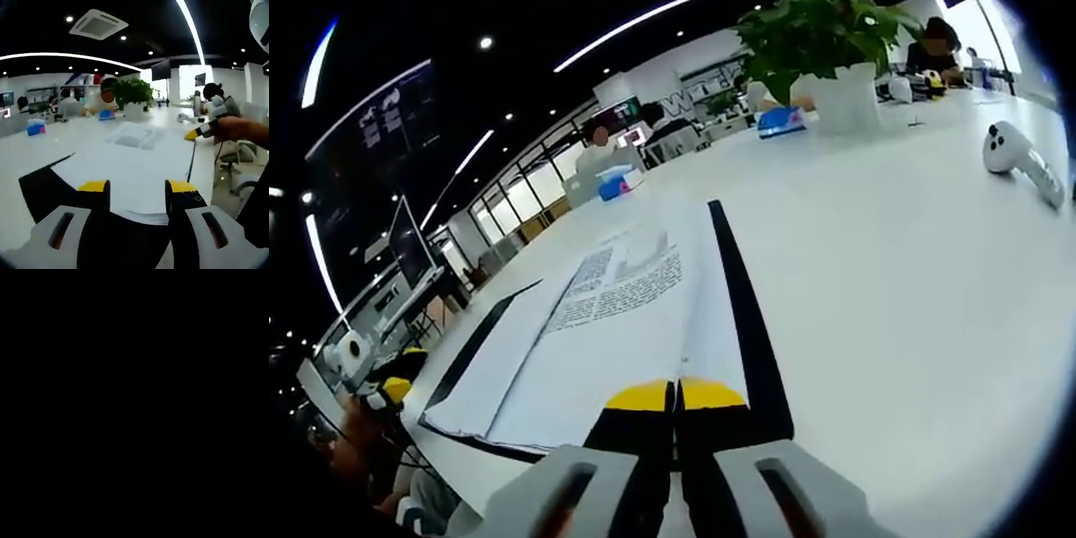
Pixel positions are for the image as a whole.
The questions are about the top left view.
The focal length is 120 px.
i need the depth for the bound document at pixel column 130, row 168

Approx. 254 mm

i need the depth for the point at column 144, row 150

Approx. 332 mm

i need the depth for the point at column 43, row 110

Approx. 2482 mm

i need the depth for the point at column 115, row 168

Approx. 255 mm

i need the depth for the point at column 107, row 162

Approx. 282 mm

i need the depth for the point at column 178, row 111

Approx. 1315 mm

